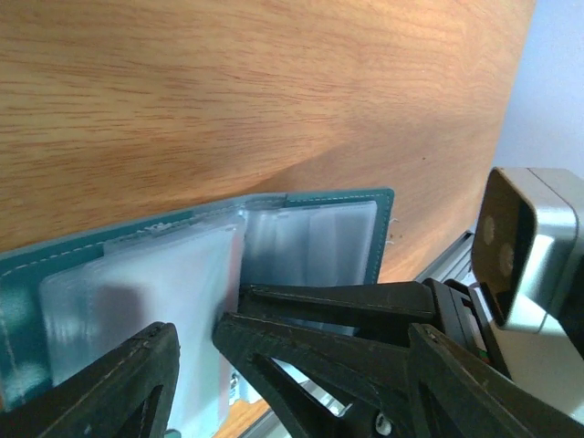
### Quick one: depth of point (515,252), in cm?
It's about 10.0 cm away.

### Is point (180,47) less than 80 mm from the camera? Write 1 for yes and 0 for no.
0

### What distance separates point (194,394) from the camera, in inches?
It's 5.1 in away.

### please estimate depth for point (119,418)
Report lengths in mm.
It's about 69 mm away.

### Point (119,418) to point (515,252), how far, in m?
That's roughly 0.106 m.

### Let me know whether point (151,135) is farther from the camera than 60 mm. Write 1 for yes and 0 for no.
1

